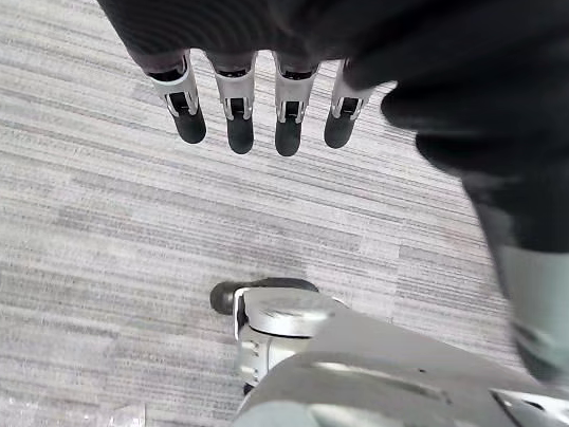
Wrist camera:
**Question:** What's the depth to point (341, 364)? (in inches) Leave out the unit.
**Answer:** 5.2

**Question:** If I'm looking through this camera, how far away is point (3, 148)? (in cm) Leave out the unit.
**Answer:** 50.7

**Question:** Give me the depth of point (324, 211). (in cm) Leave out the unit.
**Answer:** 59.9

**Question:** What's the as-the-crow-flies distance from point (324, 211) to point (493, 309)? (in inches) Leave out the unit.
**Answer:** 15.8

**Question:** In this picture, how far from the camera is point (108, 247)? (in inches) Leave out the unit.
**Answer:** 20.2

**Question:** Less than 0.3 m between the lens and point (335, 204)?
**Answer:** no

